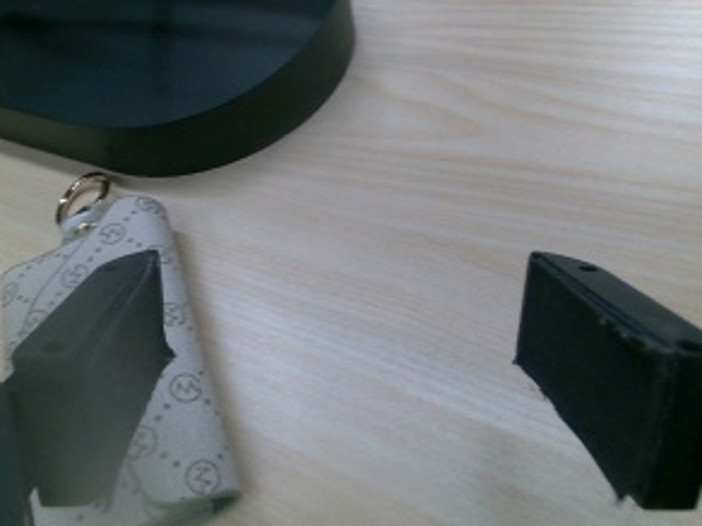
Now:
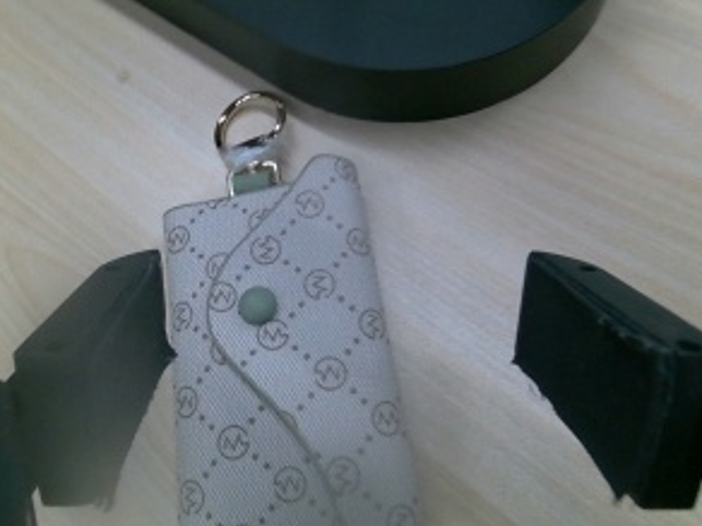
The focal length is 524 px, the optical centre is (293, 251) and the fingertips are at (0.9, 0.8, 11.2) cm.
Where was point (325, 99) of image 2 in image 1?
[144, 164]
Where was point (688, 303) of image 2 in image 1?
[453, 243]
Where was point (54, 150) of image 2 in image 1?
out of view
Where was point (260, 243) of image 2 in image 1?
[70, 272]
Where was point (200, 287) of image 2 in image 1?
[23, 324]
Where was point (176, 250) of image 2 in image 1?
[7, 303]
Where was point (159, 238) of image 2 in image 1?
out of view
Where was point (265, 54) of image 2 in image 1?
[98, 144]
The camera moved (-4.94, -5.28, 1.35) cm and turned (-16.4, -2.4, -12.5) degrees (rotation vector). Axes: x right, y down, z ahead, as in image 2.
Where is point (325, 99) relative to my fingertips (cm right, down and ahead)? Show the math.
Same point in image 1: (144, 164)
Lens distortion: small
Corrected for the turn = (144, 164) rotated by (16.4, 2.4, 12.5) degrees = (195, -32)
Shift in y = -32 - 99 = -131 px
Pixels from centre = -32 - 251 = -283 px
Depth = (focal length * move down - pixels from centre * move ahead) / shift = (524 * (-5.28) - (-283) * 1.35) / (-131) = (-2766.72 - (-382.05)) / (-131) = -2384.67 / (-131) = 18.2 cm
Right of the camera = (x - centre x) * depth / focal length = (325 - 293) * 18.2 / 524 = 1.1 cm
Down from the camera = (y - centre y) * depth / focal length = (99 - 251) * 18.2 / 524 = -5.3 cm
Offset = (right, down, depth) - fingertips = (1.1, -5.3, 18.2) - (0.9, 0.8, 11.2) = (0.2, -6.1, 7.0) cm
If I closed now, would that point be between the fingertips? no
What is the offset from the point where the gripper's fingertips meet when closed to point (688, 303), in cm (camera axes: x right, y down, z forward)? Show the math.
Same point in image 1: (453, 243)
Lens distortion: small
Corrected for the turn = (453, 243) rotated by (16.4, 2.4, 12.5) degrees = (498, 128)
Shift in x = 498 - 688 = -190 px
Pixels from centre = 498 - 293 = 205 px
Depth = (focal length * move right - pixels from centre * move ahead) / shift = (524 * (-4.94) - 205 * 1.35) / (-190) = (-2588.56 - 276.75) / (-190) = -2865.31 / (-190) = 15.1 cm
Right of the camera = (x - centre x) * depth / focal length = (688 - 293) * 15.1 / 524 = 11.4 cm
Down from the camera = (y - centre y) * depth / focal length = (303 - 251) * 15.1 / 524 = 1.5 cm
Offset = (right, down, depth) - fingertips = (11.4, 1.5, 15.1) - (0.9, 0.8, 11.2) = (10.5, 0.7, 3.9) cm
If I closed now, would that point be between the fingertips? no
